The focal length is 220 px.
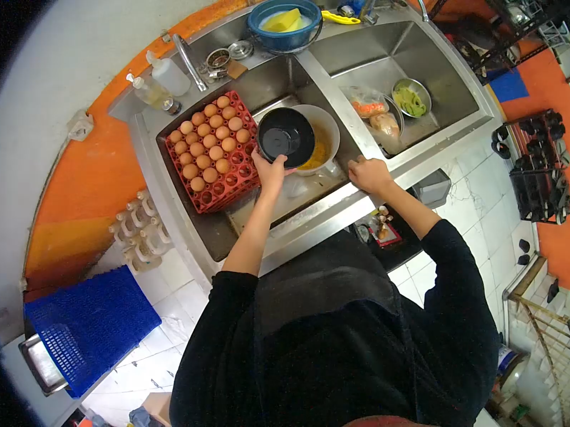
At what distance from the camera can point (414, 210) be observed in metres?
0.394

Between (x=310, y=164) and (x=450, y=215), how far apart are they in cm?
125.0

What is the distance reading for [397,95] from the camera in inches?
30.06

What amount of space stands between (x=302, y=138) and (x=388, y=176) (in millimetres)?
229

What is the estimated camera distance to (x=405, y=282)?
4.334ft

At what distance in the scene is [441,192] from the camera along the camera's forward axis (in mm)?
1173

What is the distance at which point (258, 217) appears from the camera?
1.464ft

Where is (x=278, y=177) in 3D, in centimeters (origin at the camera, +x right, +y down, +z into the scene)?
(-1.5, -7.6, 46.0)

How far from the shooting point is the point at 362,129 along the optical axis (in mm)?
531

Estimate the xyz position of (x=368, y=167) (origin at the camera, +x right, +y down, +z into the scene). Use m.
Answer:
(0.190, -0.109, 0.474)

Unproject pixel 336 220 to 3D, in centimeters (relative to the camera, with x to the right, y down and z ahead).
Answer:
(12.8, 1.7, 53.4)

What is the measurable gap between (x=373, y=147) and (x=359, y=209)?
0.568ft

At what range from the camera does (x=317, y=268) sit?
445 millimetres

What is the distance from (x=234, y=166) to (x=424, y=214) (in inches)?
19.96

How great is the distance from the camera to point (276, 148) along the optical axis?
1.744 ft

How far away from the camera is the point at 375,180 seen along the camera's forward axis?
0.464 meters
